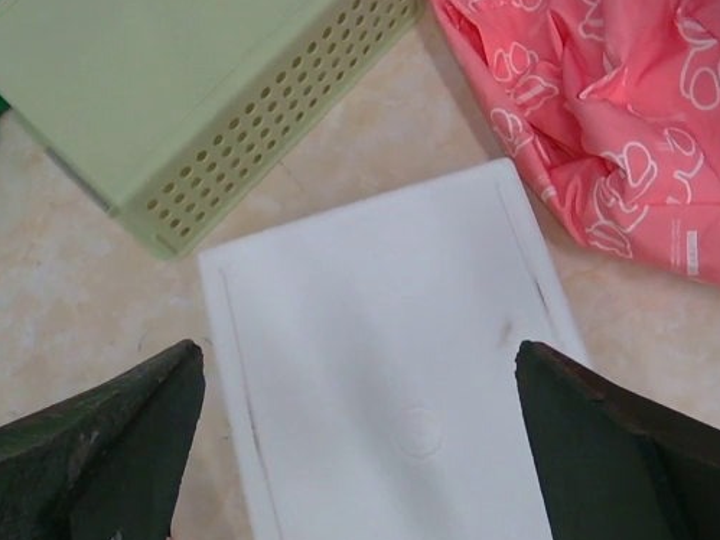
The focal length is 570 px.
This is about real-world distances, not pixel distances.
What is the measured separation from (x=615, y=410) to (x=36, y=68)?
0.416 metres

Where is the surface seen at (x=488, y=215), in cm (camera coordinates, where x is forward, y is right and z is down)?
(31.4, 7.2, -3.0)

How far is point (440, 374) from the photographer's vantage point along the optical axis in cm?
29.3

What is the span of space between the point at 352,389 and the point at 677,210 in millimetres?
210

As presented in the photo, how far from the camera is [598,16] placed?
1.142ft

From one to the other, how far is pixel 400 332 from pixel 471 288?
4.5 cm

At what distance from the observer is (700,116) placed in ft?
1.069

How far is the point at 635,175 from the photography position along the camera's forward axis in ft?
1.016

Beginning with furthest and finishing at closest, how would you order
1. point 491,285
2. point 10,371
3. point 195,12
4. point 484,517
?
point 10,371 > point 195,12 > point 491,285 > point 484,517

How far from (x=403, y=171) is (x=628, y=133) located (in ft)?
0.514

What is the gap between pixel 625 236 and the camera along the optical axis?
0.327m

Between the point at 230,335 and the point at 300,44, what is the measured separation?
19.6cm

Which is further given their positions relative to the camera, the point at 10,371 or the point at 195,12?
the point at 10,371

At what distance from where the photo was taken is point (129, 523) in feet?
0.335

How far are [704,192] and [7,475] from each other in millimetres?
350

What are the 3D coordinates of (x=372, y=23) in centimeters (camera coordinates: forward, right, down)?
(41.7, 1.0, -18.1)

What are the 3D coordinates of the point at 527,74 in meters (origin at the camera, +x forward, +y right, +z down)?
(0.396, 0.119, -0.138)

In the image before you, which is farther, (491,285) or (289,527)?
(491,285)

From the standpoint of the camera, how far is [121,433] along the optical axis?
9.9 cm

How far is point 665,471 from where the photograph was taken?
0.076 m

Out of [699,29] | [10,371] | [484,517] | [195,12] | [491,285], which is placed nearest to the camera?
[484,517]

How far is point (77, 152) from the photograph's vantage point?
0.359 metres

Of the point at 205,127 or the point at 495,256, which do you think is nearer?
the point at 495,256
